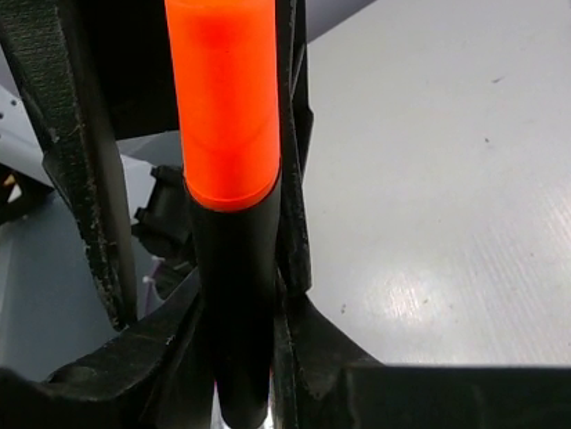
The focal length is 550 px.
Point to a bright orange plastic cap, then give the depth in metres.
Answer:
[224,85], 0.082 metres

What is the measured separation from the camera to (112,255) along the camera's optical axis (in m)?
0.12

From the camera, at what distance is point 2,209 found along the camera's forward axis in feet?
3.14

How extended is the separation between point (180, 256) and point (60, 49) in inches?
19.56

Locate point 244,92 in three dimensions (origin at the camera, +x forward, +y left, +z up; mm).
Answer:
(84, 7, 19)

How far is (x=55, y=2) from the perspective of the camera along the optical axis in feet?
0.37

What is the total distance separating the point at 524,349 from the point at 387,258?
152 mm

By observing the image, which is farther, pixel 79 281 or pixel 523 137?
pixel 79 281

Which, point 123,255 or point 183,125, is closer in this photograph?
point 183,125

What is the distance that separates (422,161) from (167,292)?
0.35 metres

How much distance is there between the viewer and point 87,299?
2.550 feet

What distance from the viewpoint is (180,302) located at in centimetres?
10.9

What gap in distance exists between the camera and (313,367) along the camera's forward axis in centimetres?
7.8

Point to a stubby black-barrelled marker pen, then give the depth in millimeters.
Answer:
(232, 292), 106 millimeters

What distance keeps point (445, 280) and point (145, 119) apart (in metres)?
0.40

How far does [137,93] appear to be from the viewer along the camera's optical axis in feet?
0.52

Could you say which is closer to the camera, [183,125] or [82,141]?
[183,125]

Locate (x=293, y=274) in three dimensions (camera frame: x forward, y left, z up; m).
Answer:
(0.123, -0.002, -0.013)

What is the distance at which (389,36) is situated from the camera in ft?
2.22
